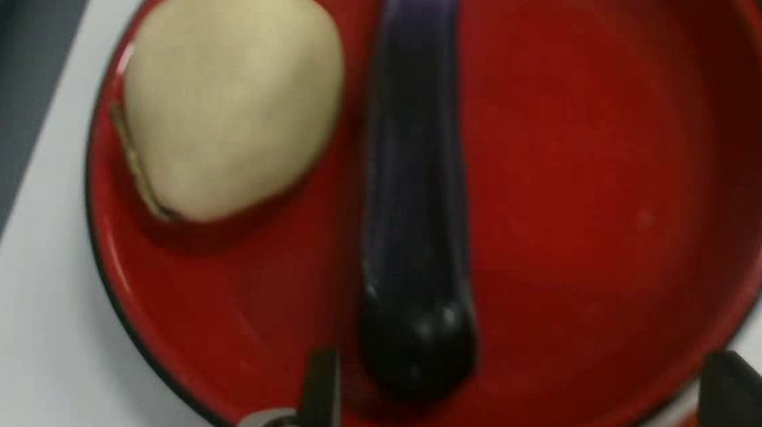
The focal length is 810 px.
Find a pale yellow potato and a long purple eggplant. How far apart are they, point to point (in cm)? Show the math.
Pale yellow potato: pixel (234, 75), depth: about 26.1 cm
Long purple eggplant: pixel (419, 330), depth: about 24.9 cm
Difference in the image plane: about 10.0 cm
Depth difference = 26.1 - 24.9 = 1.2 cm
Distance = sqrt(difference in the image plane^2 + depth difference^2) = sqrt(10.0^2 + 1.2^2) = 10.1 cm
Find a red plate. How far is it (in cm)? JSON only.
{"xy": [630, 145], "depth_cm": 29.5}
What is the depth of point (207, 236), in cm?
30.3
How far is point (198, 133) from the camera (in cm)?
26.2
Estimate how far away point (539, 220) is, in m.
0.29
